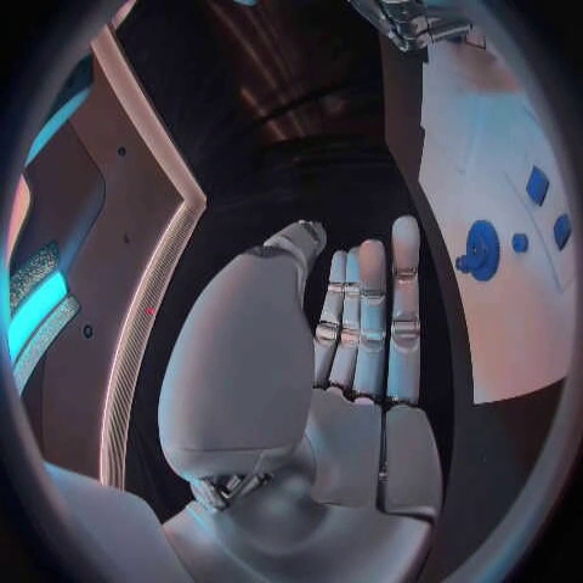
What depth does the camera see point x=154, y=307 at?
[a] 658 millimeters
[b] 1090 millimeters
[b]
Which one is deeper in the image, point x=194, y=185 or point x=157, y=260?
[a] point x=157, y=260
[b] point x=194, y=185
[b]
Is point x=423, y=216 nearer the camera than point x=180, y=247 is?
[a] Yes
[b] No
[a]
